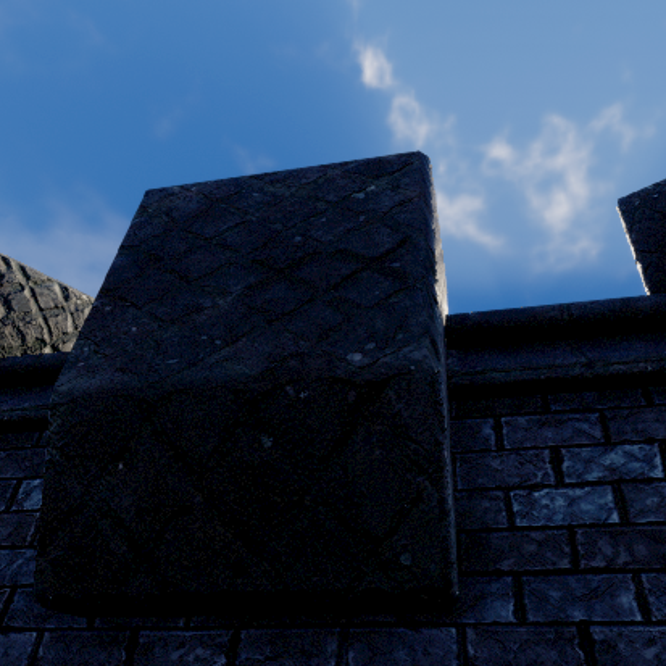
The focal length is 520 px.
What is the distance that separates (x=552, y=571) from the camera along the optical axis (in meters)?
1.53

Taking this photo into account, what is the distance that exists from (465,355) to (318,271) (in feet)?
2.42

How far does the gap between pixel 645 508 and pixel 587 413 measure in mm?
399

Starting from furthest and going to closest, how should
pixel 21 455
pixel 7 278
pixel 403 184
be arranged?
pixel 7 278
pixel 21 455
pixel 403 184

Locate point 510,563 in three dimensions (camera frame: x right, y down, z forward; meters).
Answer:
(0.59, 0.76, 1.58)

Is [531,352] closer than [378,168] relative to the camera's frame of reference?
Yes

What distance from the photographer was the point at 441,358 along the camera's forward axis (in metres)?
1.62

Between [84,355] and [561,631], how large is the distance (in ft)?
6.12

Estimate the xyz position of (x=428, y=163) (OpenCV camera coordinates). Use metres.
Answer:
(0.42, -0.72, 2.29)

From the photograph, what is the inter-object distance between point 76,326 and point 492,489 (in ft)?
10.2

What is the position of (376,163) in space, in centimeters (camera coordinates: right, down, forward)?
(20, -72, 232)

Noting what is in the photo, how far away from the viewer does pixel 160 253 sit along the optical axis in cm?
227

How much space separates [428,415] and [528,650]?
2.54 feet

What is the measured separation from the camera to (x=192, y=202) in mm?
2464

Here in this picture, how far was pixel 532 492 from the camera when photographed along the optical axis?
1.71m

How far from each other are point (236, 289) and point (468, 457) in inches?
42.3

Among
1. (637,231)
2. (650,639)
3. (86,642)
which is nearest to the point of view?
(650,639)

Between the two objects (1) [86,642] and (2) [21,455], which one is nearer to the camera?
(1) [86,642]

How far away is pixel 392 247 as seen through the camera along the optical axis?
1950mm

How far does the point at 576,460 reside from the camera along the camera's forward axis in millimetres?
1742

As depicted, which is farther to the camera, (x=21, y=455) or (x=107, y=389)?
(x=21, y=455)

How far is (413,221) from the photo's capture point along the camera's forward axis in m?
2.01

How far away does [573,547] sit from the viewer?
61.4 inches
